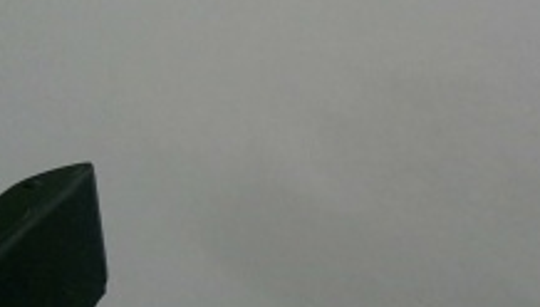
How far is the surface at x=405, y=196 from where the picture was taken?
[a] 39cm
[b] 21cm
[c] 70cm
[b]
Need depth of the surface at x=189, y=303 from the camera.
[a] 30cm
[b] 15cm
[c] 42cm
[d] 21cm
[d]
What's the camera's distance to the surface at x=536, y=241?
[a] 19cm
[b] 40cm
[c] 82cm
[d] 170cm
[a]
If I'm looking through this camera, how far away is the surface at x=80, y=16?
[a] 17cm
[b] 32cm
[b]
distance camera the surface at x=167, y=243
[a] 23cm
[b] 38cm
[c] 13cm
[a]
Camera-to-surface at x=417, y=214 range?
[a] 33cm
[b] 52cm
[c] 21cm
[c]
